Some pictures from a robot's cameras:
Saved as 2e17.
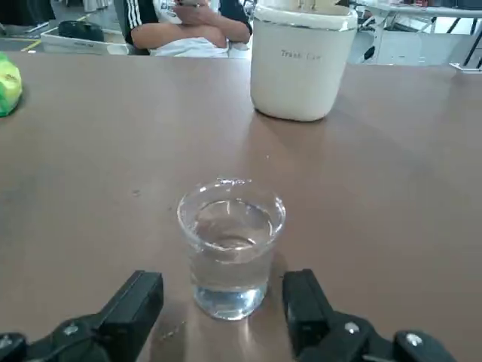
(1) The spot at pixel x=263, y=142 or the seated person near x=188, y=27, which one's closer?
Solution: spot at pixel x=263, y=142
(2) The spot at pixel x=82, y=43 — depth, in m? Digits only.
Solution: 1.400
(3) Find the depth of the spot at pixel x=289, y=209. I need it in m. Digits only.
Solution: 0.268
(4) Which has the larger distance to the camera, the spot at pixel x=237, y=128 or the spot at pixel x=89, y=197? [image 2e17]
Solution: spot at pixel x=237, y=128
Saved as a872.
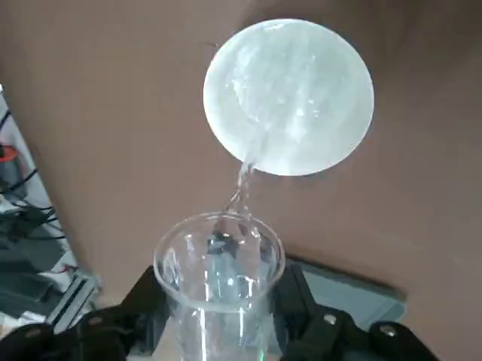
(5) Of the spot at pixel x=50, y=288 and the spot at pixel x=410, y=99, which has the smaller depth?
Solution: spot at pixel x=410, y=99
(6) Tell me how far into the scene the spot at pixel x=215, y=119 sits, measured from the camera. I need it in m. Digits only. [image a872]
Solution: 0.227
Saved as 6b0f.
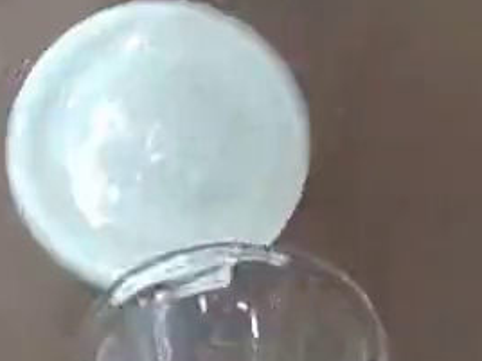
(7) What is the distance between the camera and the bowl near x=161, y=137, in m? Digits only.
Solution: 0.310
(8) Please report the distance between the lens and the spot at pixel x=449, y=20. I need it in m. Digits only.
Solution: 0.329
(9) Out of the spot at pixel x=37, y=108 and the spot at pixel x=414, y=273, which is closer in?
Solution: spot at pixel x=37, y=108
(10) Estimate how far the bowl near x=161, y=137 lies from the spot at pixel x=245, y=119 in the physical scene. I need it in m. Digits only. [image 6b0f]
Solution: 0.039
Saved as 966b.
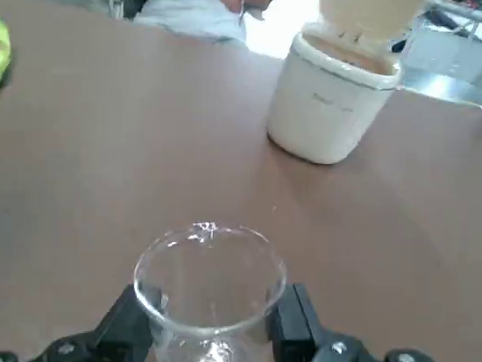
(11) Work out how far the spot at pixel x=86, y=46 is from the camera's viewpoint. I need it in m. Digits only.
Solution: 0.518
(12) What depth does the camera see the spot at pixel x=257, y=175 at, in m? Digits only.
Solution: 0.401
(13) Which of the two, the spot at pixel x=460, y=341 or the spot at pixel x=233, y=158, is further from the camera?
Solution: spot at pixel x=233, y=158
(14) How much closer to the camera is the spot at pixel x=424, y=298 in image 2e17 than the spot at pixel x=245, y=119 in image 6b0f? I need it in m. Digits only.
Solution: 0.097
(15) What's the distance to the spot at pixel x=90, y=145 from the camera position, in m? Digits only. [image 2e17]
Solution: 0.333
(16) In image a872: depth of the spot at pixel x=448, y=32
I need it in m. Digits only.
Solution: 0.187
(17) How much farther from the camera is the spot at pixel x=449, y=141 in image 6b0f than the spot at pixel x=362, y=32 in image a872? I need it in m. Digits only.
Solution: 0.141
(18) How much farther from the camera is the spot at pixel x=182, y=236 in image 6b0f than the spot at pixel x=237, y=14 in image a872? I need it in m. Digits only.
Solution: 0.092
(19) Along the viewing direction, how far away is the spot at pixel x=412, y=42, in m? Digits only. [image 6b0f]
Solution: 0.329
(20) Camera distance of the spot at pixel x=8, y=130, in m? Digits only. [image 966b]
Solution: 0.347
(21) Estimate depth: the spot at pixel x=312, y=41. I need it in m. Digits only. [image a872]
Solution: 0.182
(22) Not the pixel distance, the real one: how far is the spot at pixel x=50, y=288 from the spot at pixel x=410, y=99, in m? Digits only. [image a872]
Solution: 0.880
